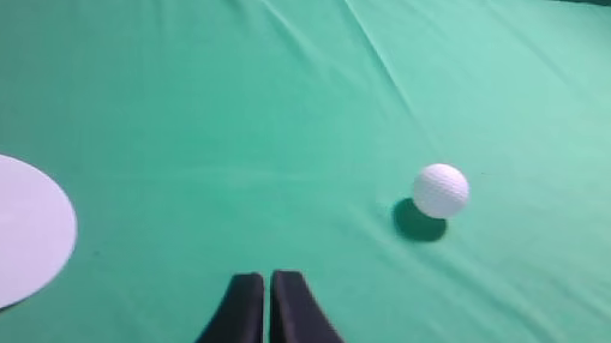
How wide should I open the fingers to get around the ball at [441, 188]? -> about 1.5 inches
